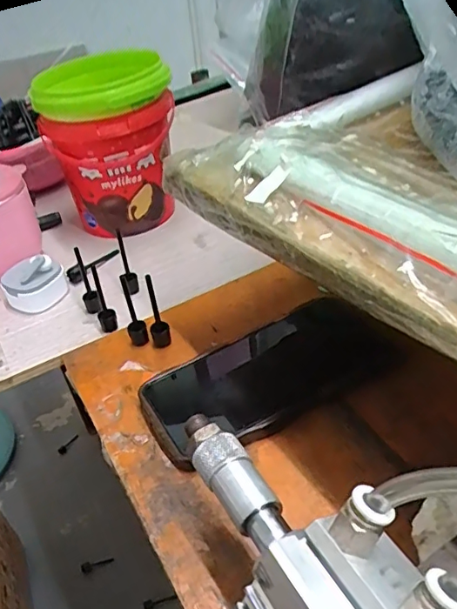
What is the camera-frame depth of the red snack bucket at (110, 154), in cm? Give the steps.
Edge pixels: (106, 51), (106, 238)
Actual size across the view: about 19.2 cm
Apparent size = 238 - 51 = 187 px
Focal length: about 530 px
Distance = focal length * actual size / apparent size = 530 * 19.2 / 187 = 54.4 cm
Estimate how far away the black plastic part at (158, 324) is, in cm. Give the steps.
Edge pixels: (150, 275), (158, 348)
Actual size across the view: about 5.6 cm
Apparent size = sqrt((158 - 150)^2 + (348 - 275)^2) = 73 px
Distance = focal length * actual size / apparent size = 530 * 5.6 / 73 = 40.7 cm
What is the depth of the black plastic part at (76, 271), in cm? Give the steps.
Edge pixels: (70, 283), (116, 248)
Actual size across the view: about 5.6 cm
Apparent size = sqrt((116 - 70)^2 + (283 - 248)^2) = 58 px
Distance = focal length * actual size / apparent size = 530 * 5.6 / 58 = 51.2 cm
